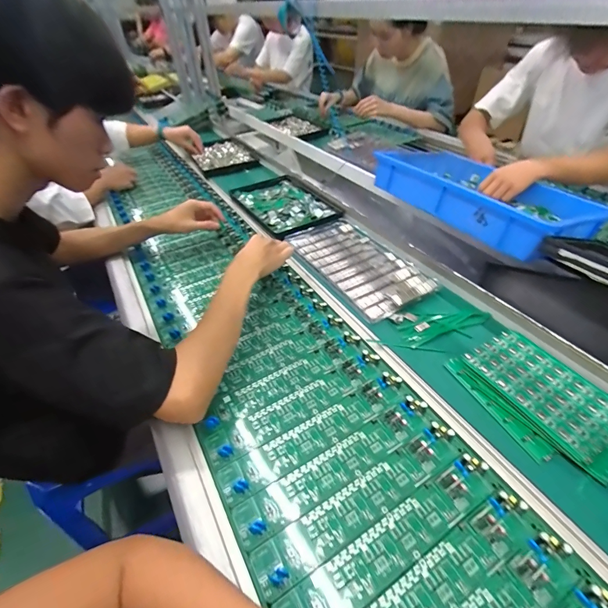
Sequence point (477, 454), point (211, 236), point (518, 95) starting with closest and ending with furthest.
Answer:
point (477, 454)
point (211, 236)
point (518, 95)

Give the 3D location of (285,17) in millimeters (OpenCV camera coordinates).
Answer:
(-41, -616, 721)

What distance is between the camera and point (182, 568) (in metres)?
0.30

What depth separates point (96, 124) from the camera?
1.422ft

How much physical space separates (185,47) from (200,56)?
7.1 cm

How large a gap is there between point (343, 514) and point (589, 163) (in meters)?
0.93

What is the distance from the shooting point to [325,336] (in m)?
0.57

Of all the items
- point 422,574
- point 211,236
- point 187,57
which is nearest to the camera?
point 422,574

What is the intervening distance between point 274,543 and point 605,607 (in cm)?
31.2

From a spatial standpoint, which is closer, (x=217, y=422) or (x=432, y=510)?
(x=432, y=510)

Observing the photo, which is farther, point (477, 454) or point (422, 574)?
point (477, 454)

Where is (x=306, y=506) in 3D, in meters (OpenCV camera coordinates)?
(0.003, 0.231, 0.382)

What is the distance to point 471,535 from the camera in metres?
0.36

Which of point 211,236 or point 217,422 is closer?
point 217,422

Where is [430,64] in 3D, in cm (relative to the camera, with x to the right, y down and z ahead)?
(50.0, -94.9, 132.6)

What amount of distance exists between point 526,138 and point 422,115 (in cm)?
48.2

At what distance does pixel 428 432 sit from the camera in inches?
17.12

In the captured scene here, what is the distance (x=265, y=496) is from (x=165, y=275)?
508mm

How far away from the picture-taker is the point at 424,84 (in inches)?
55.04

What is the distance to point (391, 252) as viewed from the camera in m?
0.70

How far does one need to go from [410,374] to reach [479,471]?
0.481 feet

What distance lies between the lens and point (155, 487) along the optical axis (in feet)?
3.38

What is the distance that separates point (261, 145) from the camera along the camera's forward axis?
4.677ft
